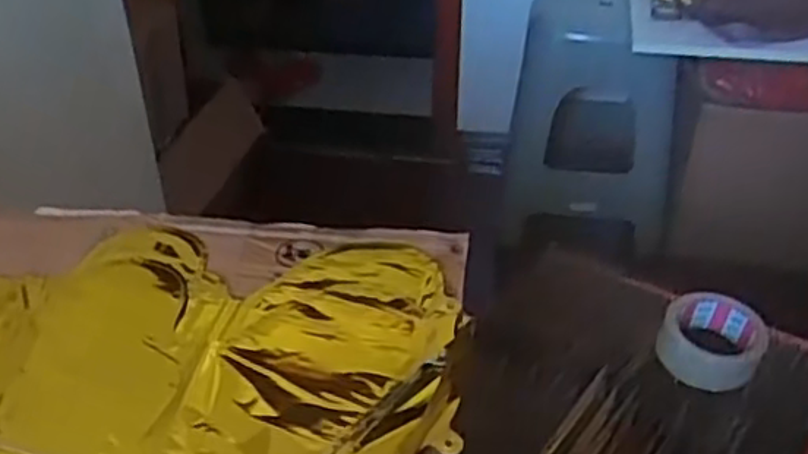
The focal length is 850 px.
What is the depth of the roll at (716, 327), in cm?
86.4
